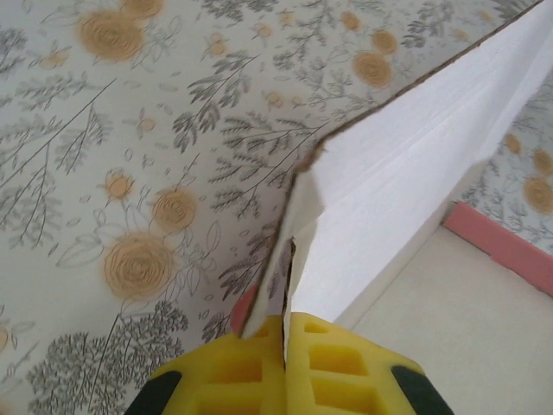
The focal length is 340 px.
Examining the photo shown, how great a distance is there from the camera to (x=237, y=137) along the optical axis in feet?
0.82

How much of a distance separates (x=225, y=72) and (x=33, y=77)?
0.13 meters

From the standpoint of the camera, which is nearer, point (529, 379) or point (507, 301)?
point (529, 379)

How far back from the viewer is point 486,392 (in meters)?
0.21

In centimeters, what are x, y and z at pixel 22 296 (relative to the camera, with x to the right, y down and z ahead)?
(-14.2, 4.9, 18.4)

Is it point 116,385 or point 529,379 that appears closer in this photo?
point 116,385

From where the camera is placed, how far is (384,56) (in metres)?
0.32

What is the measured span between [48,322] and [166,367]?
161mm

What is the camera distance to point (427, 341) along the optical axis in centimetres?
21.8

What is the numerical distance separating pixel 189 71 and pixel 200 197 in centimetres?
10.3

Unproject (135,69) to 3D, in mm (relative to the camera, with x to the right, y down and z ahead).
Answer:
(-106, -101, 244)

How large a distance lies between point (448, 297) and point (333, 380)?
210 mm

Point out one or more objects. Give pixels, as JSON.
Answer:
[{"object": "paper box", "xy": [415, 163]}]

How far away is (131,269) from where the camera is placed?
0.667 ft

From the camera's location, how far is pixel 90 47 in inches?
9.44

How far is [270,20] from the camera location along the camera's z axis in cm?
29.5

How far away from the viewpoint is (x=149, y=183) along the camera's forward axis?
22.2cm

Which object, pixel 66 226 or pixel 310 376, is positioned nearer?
pixel 310 376
